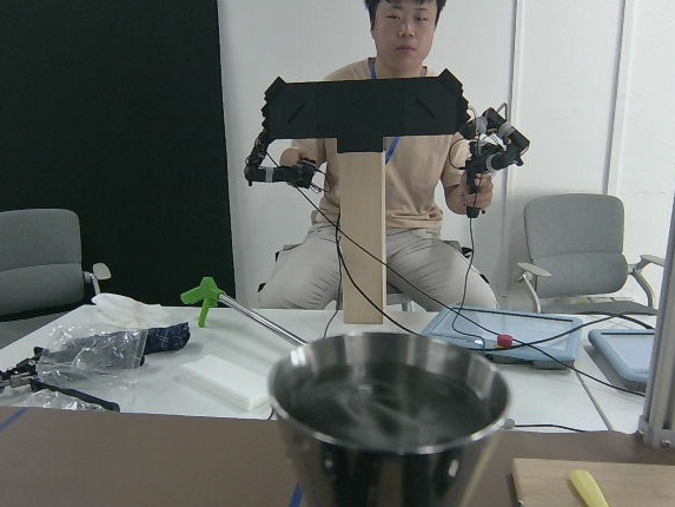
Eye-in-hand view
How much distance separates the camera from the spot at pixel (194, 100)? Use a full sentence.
The spot at pixel (194, 100) sits 2.38m from the camera.

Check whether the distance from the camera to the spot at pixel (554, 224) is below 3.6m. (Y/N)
Y.

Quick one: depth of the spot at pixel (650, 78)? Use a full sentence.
The spot at pixel (650, 78) lies at roughly 2.28m from the camera.

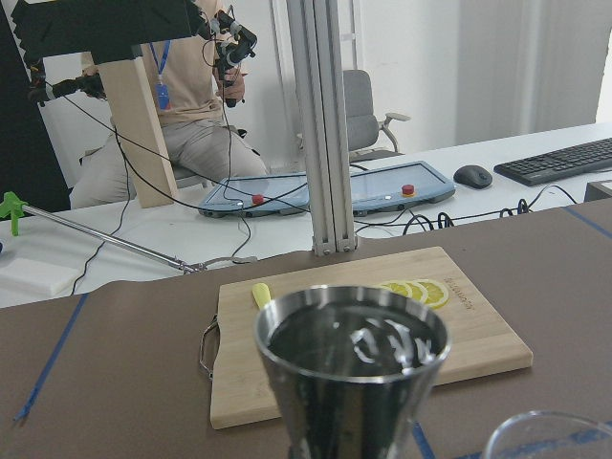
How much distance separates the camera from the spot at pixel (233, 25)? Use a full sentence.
The spot at pixel (233, 25) sits 1.16m from the camera.

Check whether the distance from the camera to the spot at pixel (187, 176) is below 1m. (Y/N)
N.

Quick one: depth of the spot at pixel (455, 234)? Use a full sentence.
The spot at pixel (455, 234) lies at roughly 0.71m from the camera.

